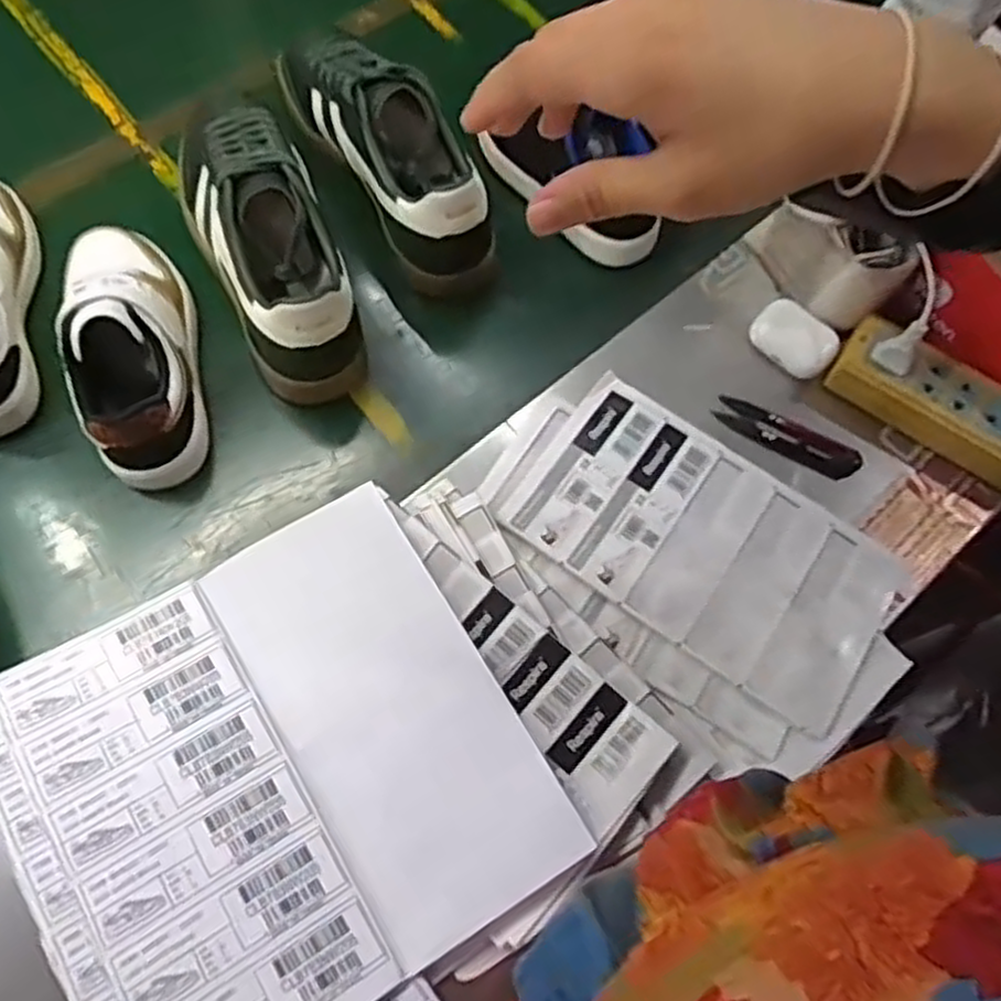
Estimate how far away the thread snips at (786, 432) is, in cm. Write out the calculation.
Edge pixels: (718, 400), (861, 467)
True size ≈ 11.0 cm
Apparent size = √((861 - 718)² + (467 - 400)²) = 158 px
Focal length ≈ 830 px
Depth = focal length × true size / apparent size = 830 × 11.0 / 158 = 57.8 cm
